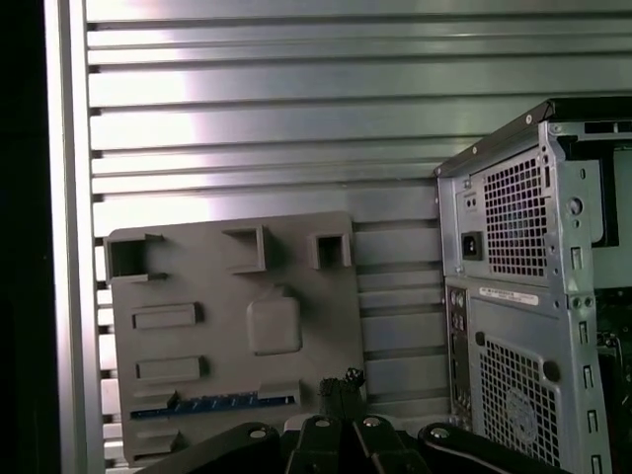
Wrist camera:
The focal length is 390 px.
Input: depth of the spot at pixel (25, 241)
Output: 109.4cm.
Input: Depth comparison between the spot at pixel (316, 450) and the spot at pixel (417, 349): which is farther?
Output: The spot at pixel (417, 349).
Input: What distance separates the spot at pixel (402, 219) from the camera?
Output: 36.7cm.
Input: Can you tell if the spot at pixel (208, 148) is more than 19cm away from the camera? (Y/N)
Output: Y.
Input: Please give distance of the spot at pixel (402, 219) from the spot at pixel (208, 148).
Output: 19.1cm.
Input: I'd like the distance from the camera to the spot at pixel (129, 173).
Output: 35.6cm.
